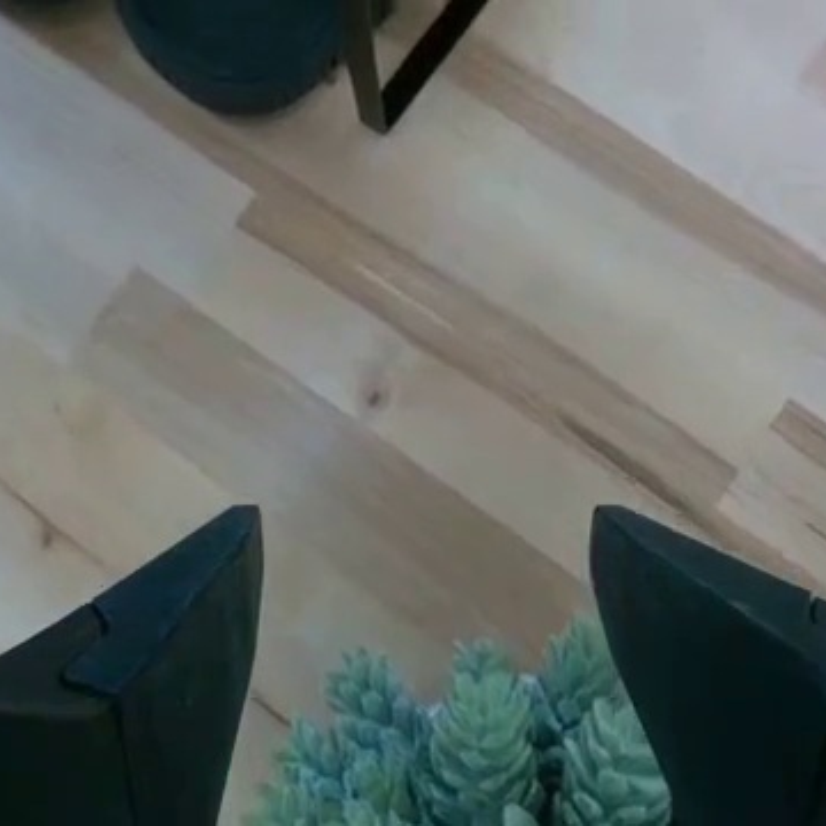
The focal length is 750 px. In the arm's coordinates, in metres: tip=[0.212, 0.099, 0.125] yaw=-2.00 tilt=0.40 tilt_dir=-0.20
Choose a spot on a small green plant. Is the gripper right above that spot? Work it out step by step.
Small green plant: pixel (524, 756)
Going straight down, the gripper lands at: (449, 480)
Error right in the picture ≈ 0.014 m
Error up in the picture ≈ -0.045 m
Picture right, in the arm's axes = (cos(yaw), sin(yaw)) = (cos(-2.00), sin(-2.00)) = (-0.416, -0.909)
Picture up, in the arm's axes = (-sin(yaw), cos(yaw)) = (0.909, -0.416)
Move = error right × picture right + error up × picture up = 0.014 × (-0.416, -0.909) + (-0.045) × (0.909, -0.416) = (-0.047, 0.006) m
Goal = tip + move = (0.212, 0.099) + (-0.047, 0.006) = (0.165, 0.105) m
Distance to move = √((-0.047)² + 0.006²) = 0.047 m
Lined up (within 0.02 m)? 0.047 ≥ 0.02, so no
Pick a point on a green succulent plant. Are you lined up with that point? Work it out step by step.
Green succulent plant: pixel (478, 778)
Going straight down, the gripper lands at: (449, 480)
Error right in the picture ≈ 0.006 m
Error up in the picture ≈ -0.049 m
Picture right, in the arm's axes = (cos(yaw), sin(yaw)) = (cos(-2.00), sin(-2.00)) = (-0.416, -0.909)
Picture up, in the arm's axes = (-sin(yaw), cos(yaw)) = (0.909, -0.416)
Move = error right × picture right + error up × picture up = 0.006 × (-0.416, -0.909) + (-0.049) × (0.909, -0.416) = (-0.047, 0.015) m
Goal = tip + move = (0.212, 0.099) + (-0.047, 0.015) = (0.165, 0.114) m
Distance to move = √((-0.047)² + 0.015²) = 0.049 m
Lined up (within 0.02 m)? 0.049 ≥ 0.02, so no
